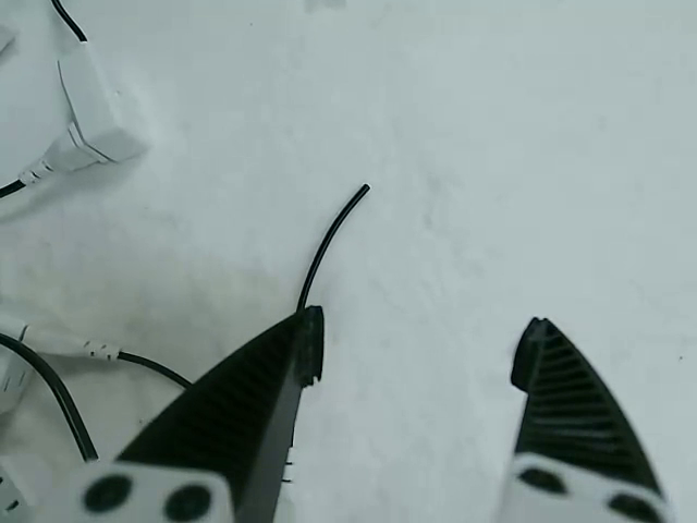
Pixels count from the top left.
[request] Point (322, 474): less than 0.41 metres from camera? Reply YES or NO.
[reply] YES
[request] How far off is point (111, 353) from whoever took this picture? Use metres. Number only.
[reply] 0.235
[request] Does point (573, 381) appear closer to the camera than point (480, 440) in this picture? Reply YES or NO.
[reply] YES
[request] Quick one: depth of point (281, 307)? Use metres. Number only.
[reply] 0.233
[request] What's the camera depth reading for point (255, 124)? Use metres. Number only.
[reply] 0.251
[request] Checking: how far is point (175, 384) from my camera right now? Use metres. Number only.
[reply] 0.231
